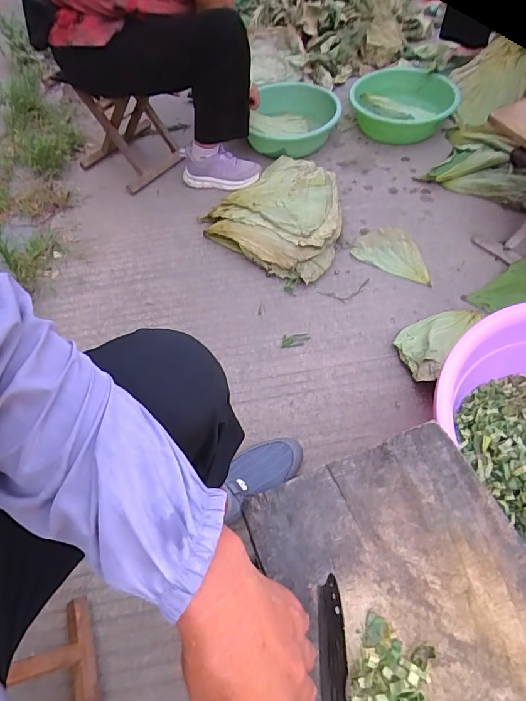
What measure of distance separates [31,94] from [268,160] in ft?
3.283

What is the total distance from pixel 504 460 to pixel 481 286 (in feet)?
1.603

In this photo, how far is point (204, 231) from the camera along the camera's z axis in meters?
1.219

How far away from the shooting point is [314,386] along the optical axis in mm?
939

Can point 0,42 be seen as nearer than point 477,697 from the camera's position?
No

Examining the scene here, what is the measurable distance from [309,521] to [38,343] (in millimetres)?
373

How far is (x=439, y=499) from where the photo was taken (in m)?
0.529

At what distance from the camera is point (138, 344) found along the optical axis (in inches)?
15.72

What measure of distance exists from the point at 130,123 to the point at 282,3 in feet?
2.920

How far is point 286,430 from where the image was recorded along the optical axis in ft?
2.892

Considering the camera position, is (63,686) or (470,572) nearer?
(470,572)

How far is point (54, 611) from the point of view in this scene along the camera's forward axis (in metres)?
0.729

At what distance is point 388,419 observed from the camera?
87.9 centimetres

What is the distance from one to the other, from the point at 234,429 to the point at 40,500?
375mm

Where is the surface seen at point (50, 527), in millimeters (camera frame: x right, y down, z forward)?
(-145, 121, 292)

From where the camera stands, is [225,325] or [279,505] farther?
[225,325]

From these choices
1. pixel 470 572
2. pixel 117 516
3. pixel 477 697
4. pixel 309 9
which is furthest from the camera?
pixel 309 9

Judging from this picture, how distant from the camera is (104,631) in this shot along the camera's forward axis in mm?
705

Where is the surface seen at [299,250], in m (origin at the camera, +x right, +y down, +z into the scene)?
(0.094, -0.257, 1.097)

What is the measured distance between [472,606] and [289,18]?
2.145m

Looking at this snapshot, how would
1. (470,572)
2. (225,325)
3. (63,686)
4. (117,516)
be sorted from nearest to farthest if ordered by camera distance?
(117,516) → (470,572) → (63,686) → (225,325)

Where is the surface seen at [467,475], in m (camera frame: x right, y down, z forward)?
(0.260, 0.160, 0.545)

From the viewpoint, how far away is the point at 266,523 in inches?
20.31
